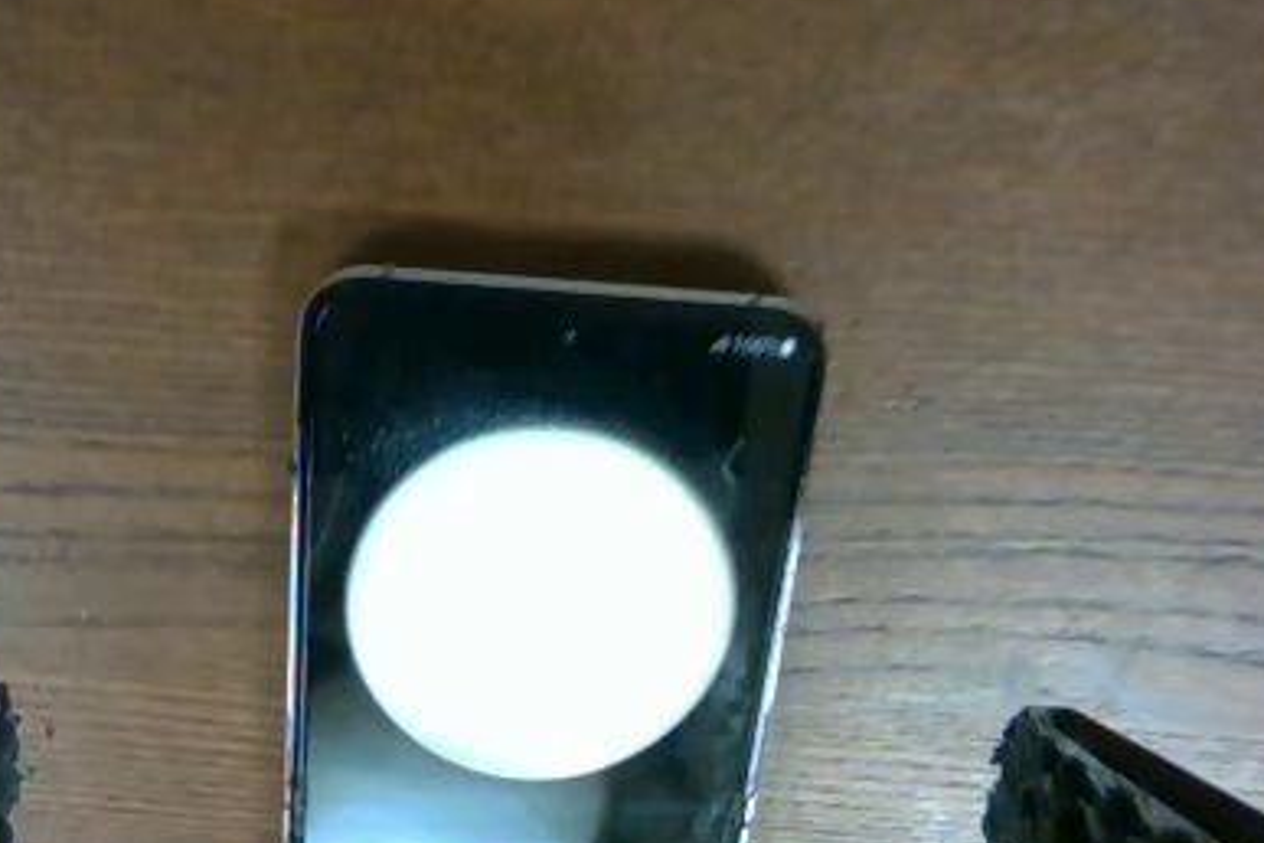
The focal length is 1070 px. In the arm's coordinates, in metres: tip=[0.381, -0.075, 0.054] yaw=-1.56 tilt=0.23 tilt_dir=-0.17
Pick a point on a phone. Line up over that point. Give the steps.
Phone: pixel (560, 426)
Going straight down, the gripper lands at: (504, 531)
Error right in the picture ≈ 0.008 m
Error up in the picture ≈ 0.016 m
Picture right, in the arm's axes = (cos(yaw), sin(yaw)) = (cos(-1.56), sin(-1.56)) = (0.011, -1.000)
Picture up, in the arm's axes = (-sin(yaw), cos(yaw)) = (1.000, 0.011)
Move = error right × picture right + error up × picture up = 0.008 × (0.011, -1.000) + 0.016 × (1.000, 0.011) = (0.016, -0.008) m
Goal = tip + move = (0.381, -0.075) + (0.016, -0.008) = (0.397, -0.083) m
Distance to move = √(0.016² + (-0.008)²) = 0.018 m
Lined up to begin with (within 0.02 m)? 0.018 < 0.02, so yes
